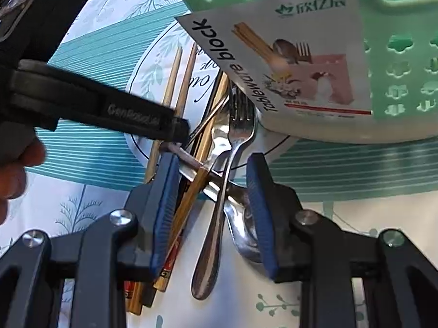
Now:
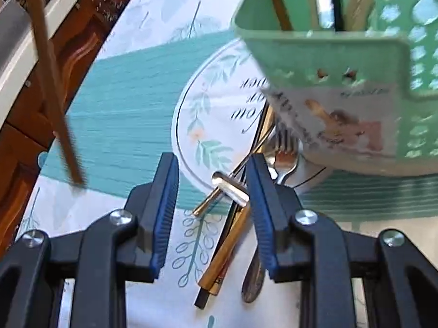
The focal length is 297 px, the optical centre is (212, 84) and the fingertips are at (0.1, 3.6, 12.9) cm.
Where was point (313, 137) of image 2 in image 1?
[262, 90]
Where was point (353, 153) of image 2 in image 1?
[318, 111]
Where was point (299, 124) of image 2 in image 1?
[239, 71]
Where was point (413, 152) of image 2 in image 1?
[394, 106]
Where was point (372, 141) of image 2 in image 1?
[337, 88]
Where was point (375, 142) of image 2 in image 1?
[342, 89]
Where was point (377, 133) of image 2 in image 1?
[343, 74]
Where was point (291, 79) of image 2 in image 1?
out of view
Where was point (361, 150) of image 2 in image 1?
[326, 106]
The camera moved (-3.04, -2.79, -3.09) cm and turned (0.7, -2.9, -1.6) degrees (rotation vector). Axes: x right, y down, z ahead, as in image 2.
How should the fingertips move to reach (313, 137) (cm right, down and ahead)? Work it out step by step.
Same point in image 1: (262, 90)
Lens distortion: small
With the camera's turn undone = (262, 90) rotated by (-0.7, 2.9, 1.6) degrees = (277, 95)
Parallax in y = 95 - 137 = -42 px
Pixels from centre = 95 - 84 = 11 px
Depth = (focal length * move down - pixels from centre * move ahead) / parallax = (297 * (-2.79) - 11 * (-3.09)) / (-42) = (-828.63 - (-33.99)) / (-42) = -794.64 / (-42) = 18.9 cm
Right of the camera ≈ 6.8 cm
Down from the camera ≈ 3.5 cm
Offset = (right, down, depth) - fingertips = (6.8, 3.5, 18.9) - (0.1, 3.6, 12.9) = (6.7, -0.1, 6.0) cm
Between the fingers? no
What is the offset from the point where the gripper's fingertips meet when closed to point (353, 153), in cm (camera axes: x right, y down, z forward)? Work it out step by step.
Same point in image 1: (318, 111)
Lens distortion: too large to triangulate
Depth by eye ≈ 17.7 cm
Right of the camera ≈ 9.4 cm
Down from the camera ≈ 4.5 cm
Offset = (right, down, depth) - fingertips = (9.4, 4.5, 17.7) - (0.1, 3.6, 12.9) = (9.3, 0.9, 4.8) cm
Between the fingers? no
